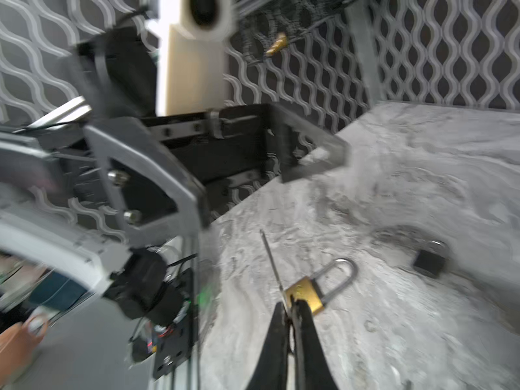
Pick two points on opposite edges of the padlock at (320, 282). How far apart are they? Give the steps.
Physical size ~ 4.9 cm
Edge pixels: (314, 273), (331, 299)
Apparent size = sqrt((331 - 314)**2 + (299 - 273)**2) = 31 px
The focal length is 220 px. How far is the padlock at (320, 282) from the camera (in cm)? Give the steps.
Distance = focal length * physical size / apparent size = 220 * 4.9 / 31 = 34.8 cm
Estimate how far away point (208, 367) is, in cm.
33.1
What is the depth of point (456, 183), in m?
0.367
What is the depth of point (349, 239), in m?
0.384
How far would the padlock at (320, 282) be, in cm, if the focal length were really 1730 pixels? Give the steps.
Distance = focal length * physical size / apparent size = 1730 * 4.9 / 31 = 273.5 cm
